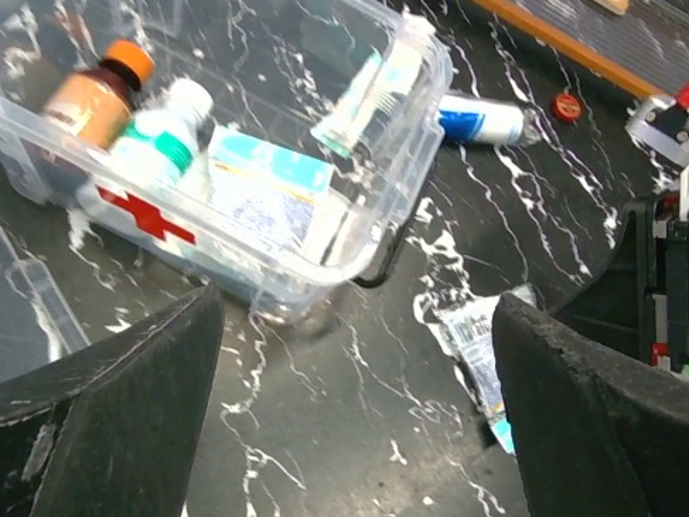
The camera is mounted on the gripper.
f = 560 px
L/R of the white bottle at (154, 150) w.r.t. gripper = Left.
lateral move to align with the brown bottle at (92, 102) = Left by 15.7cm.
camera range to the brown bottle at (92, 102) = 32.3cm.
